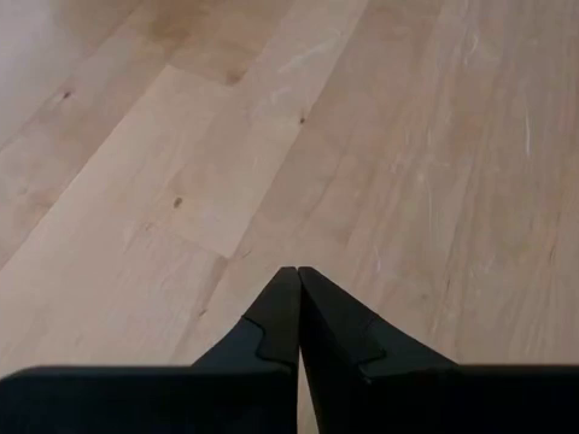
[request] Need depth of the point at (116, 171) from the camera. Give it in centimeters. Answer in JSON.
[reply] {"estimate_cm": 19.6}
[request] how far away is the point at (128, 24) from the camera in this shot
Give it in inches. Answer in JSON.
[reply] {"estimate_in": 9.7}
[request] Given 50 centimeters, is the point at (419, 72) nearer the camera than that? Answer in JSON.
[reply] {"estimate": true}
